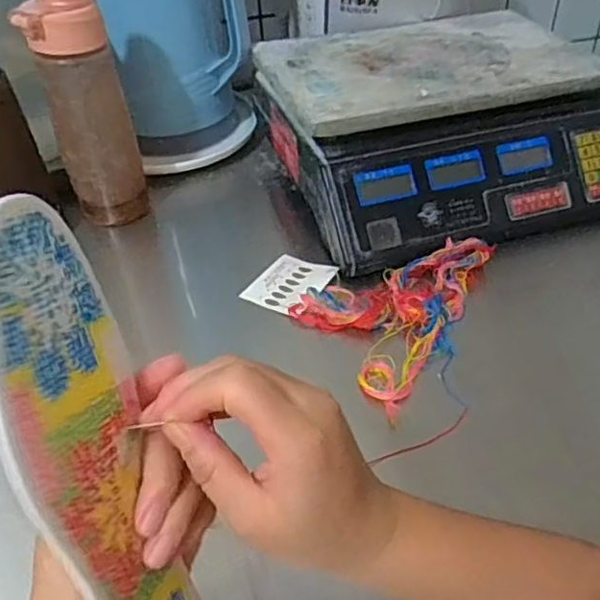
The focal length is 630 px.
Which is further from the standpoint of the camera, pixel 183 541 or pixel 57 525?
pixel 183 541

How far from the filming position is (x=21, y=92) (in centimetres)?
65.5

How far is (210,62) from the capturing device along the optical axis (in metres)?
0.711

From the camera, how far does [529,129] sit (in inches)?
23.78

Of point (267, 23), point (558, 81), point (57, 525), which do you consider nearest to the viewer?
point (57, 525)

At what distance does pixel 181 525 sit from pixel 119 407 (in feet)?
0.198

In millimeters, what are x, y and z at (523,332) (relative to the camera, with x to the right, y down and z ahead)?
(322, 47, 880)

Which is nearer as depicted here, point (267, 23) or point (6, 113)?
point (6, 113)

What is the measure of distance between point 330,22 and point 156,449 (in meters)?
0.623

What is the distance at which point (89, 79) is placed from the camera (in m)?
0.579

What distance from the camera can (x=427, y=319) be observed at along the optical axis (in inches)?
20.45

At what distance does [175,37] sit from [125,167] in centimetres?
15.8

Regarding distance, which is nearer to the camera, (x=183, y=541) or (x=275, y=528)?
(x=275, y=528)

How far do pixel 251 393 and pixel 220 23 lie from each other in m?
0.551

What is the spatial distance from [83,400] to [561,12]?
3.329 feet

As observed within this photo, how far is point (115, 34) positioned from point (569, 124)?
0.464 m

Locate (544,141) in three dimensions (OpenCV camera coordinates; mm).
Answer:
(240, -155, 607)

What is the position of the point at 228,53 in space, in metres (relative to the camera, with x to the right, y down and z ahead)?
(-0.076, -0.265, 0.704)

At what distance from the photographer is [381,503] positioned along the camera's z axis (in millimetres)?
283

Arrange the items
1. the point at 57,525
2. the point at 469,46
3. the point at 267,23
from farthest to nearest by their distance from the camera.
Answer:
1. the point at 267,23
2. the point at 469,46
3. the point at 57,525

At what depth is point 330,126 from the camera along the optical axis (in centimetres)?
57.2

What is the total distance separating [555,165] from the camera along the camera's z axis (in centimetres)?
61.1

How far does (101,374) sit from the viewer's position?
0.888ft
